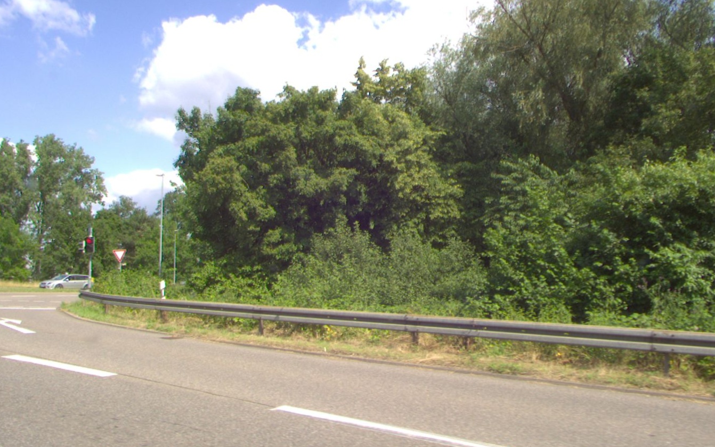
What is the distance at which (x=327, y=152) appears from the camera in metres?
24.0

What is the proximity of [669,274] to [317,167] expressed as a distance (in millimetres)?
15259

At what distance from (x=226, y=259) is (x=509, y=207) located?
13672mm

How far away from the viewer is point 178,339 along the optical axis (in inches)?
468

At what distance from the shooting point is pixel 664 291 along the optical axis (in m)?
10.5

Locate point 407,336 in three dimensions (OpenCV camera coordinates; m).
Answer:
(1.04, 2.27, 10.82)

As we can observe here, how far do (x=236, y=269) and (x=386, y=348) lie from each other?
15.6 meters

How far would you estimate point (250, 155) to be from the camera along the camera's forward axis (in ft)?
92.7

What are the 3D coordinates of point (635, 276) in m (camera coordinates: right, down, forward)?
(5.88, 1.07, 11.05)

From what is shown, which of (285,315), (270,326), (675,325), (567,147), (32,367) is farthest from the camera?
(567,147)

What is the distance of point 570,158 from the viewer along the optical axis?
24.6 m

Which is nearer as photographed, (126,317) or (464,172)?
(126,317)

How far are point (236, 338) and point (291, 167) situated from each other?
1196 cm

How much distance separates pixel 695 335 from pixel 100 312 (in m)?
16.5

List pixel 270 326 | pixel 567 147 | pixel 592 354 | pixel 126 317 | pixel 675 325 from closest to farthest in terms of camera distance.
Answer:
1. pixel 675 325
2. pixel 592 354
3. pixel 270 326
4. pixel 126 317
5. pixel 567 147

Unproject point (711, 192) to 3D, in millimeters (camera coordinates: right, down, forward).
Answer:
(7076, -600, 10572)

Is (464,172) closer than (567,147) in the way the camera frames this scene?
No

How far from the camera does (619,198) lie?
1159cm

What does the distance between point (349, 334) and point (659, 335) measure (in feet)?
19.9

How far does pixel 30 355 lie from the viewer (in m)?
8.86

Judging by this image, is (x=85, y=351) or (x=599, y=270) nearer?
(x=85, y=351)

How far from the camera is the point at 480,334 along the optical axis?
346 inches

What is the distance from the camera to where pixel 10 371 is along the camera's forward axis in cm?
745
